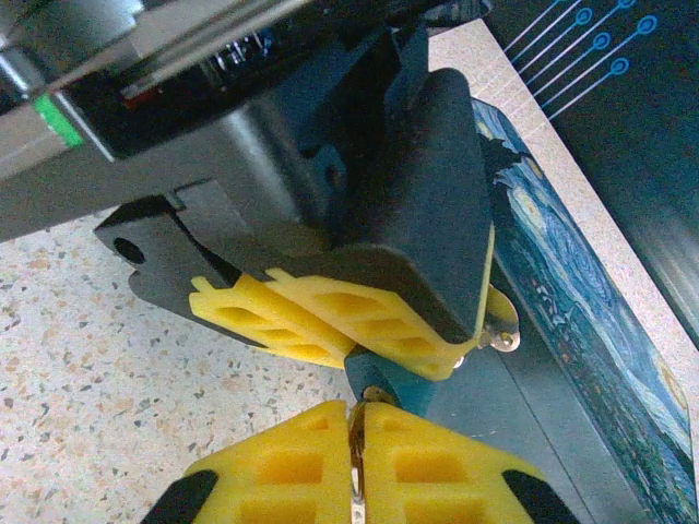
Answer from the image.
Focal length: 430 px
Input: How far off is the key at pixel <375, 395> from the spot at pixel <603, 447>?
Output: 0.075 meters
Input: is the key at pixel <375, 395> closer than 0.2 meters to the camera
Output: yep
Input: Depth to the spot at pixel <541, 158>, please.
Output: 0.447 meters
